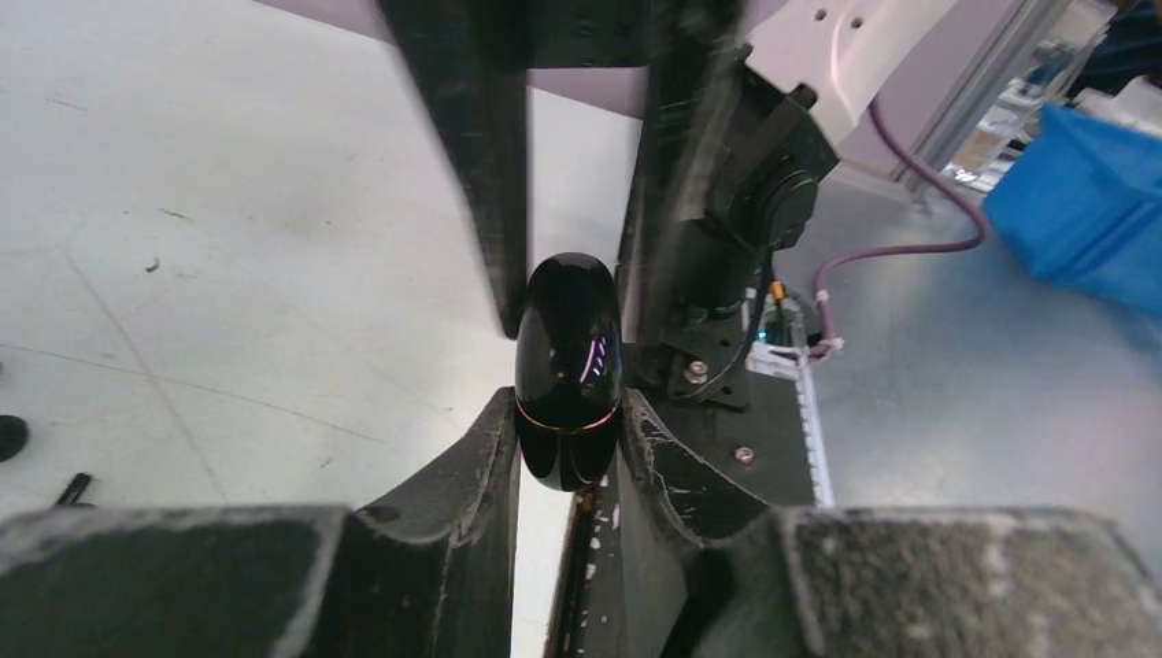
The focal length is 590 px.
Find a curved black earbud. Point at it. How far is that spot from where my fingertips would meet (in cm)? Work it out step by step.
Where the fingertips would meet: pixel (575, 400), depth: about 14.9 cm
Curved black earbud: pixel (570, 321), depth: about 12.6 cm
Ahead = object depth - fingertip depth = 12.6 - 14.9 = -2.3 cm
Right of the fingertips: about -0.1 cm
Down from the fingertips: about -2.0 cm
Straight-line distance = sqrt(ahead^2 + right^2 + down^2) = sqrt((-2.3)^2 + (-0.1)^2 + (-2.0)^2) = 3.0 cm
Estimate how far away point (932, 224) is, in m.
0.594
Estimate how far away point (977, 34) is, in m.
0.555
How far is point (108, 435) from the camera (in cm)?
25.2
